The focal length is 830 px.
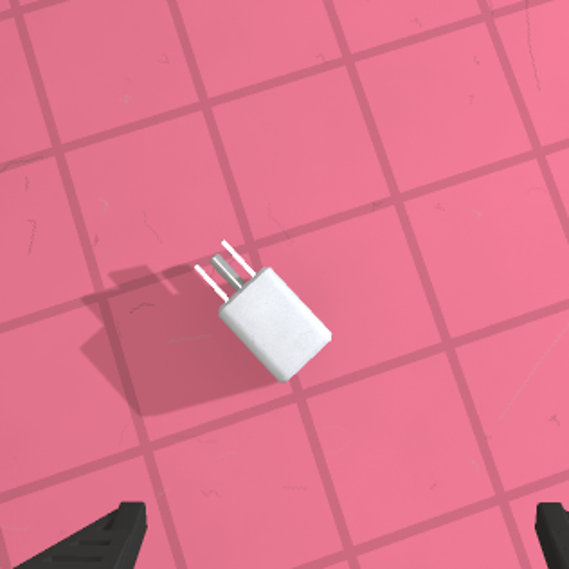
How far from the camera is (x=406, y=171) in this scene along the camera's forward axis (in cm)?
31.5

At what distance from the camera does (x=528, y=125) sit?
31.5cm

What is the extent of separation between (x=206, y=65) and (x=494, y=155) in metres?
0.118

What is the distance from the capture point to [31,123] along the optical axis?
1.055ft

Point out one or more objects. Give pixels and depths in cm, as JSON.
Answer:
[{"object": "charger", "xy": [269, 317], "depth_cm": 28.5}]

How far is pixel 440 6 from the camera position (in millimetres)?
320

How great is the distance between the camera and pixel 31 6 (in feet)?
1.068

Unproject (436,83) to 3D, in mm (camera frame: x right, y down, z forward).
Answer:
(60, -79, 317)

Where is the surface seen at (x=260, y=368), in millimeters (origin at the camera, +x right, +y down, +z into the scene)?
(-9, 31, 311)

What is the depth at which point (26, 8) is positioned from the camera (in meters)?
0.326

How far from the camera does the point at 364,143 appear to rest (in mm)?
316

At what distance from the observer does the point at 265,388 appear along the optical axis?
0.310 metres
